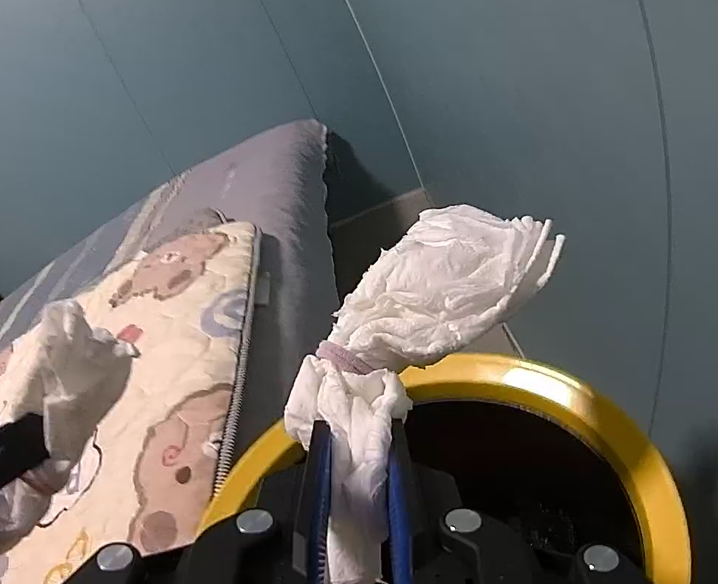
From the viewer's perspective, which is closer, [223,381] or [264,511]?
[264,511]

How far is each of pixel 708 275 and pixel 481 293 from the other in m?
0.190

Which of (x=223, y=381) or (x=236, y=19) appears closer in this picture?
(x=223, y=381)

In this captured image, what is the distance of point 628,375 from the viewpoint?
39.0cm

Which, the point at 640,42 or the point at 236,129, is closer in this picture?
the point at 640,42

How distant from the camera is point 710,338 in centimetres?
22.5

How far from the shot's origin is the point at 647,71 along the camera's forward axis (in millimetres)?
194

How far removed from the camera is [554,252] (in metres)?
0.142

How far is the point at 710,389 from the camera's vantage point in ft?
0.777

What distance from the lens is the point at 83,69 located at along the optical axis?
4.481ft

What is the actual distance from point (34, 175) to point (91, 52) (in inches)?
23.52

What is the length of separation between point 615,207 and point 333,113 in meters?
1.460

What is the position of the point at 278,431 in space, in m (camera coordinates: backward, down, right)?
(-0.293, 0.093, -0.055)

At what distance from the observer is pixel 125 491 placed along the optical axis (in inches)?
13.37

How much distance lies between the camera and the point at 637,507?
0.172 metres

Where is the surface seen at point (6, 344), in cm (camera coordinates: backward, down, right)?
(-112.1, 15.0, -112.7)

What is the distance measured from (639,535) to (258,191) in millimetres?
948

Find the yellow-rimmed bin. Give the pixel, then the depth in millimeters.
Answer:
(662, 467), 170 millimeters
